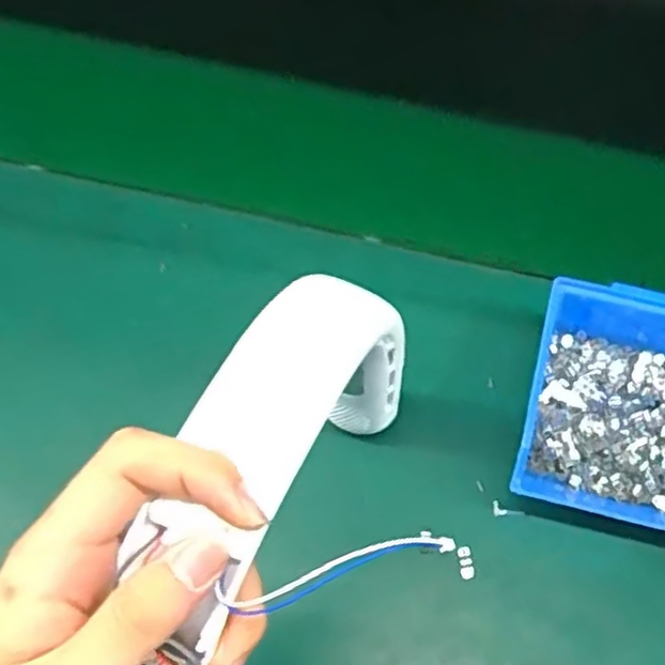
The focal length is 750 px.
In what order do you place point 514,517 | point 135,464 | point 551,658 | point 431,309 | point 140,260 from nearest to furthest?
point 135,464, point 551,658, point 514,517, point 431,309, point 140,260

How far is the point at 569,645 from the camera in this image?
0.394 meters

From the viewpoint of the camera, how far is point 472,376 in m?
0.489

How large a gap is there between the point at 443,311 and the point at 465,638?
0.713 ft

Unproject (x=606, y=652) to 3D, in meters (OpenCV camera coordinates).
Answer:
(0.157, 0.184, 0.390)

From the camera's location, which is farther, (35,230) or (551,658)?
(35,230)

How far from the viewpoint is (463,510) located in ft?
1.461

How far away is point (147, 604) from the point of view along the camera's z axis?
0.241 metres

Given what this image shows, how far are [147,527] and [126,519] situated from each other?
1.6 centimetres

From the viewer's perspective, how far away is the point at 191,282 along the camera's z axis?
57.0cm

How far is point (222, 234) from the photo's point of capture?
57.4cm

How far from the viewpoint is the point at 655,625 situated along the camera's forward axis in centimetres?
39.6

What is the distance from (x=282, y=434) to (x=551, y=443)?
23.7 cm

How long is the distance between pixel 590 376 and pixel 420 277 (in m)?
0.137

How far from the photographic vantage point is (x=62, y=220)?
0.582 metres

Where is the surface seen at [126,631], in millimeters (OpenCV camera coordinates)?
(-62, 94, 239)

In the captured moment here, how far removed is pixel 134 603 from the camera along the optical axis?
0.242 m

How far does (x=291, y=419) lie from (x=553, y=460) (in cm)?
23.0

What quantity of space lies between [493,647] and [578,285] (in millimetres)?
222

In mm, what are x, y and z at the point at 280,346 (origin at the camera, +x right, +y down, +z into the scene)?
(-17, 7, 288)

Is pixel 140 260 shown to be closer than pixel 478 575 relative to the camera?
No

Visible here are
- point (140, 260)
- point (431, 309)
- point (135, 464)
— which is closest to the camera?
point (135, 464)

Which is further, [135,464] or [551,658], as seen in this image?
[551,658]
